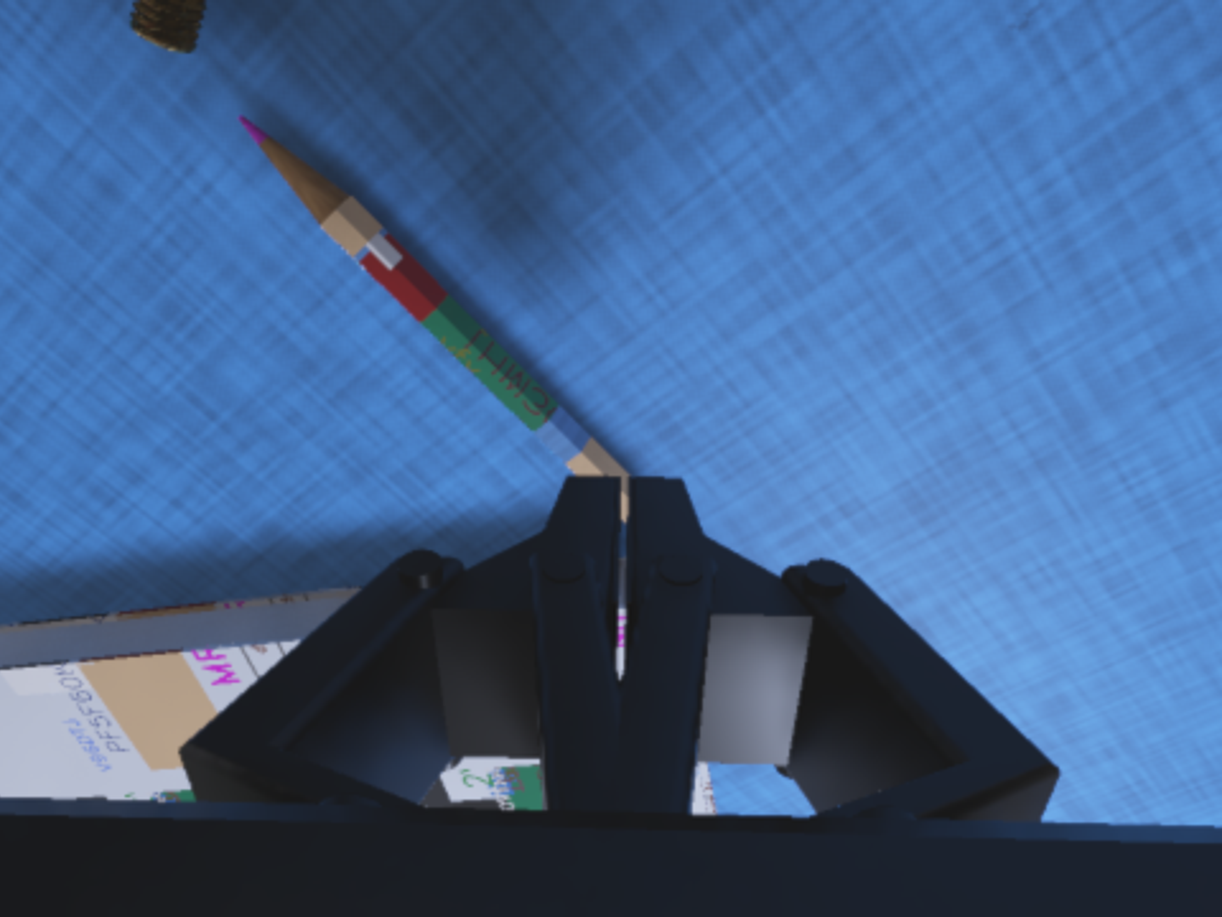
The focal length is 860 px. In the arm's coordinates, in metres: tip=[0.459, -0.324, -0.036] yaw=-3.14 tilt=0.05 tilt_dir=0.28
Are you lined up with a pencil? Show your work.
Pencil: at (439, 312)
Going straight down, the gripper lands at: (635, 420)
Offset right in the picture ≈ -0.030 m
Offset up in the picture ≈ 0.021 m
Picture right, in the arm's axes = (cos(yaw), sin(yaw)) = (cos(-3.14), sin(-3.14)) = (-1.000, -0.002)
Picture up, in the arm's axes = (-sin(yaw), cos(yaw)) = (0.002, -1.000)
Move = offset right * picture right + offset up * picture up = -0.030 * (-1.000, -0.002) + 0.021 * (0.002, -1.000) = (0.030, -0.021) m
Target = tip + move = (0.459, -0.324) + (0.030, -0.021) = (0.489, -0.345) m
Length of the move = sqrt(0.030^2 + (-0.021)^2) = 0.037 m
Lined up (within 0.02 m)? 0.037 >= 0.02, so no
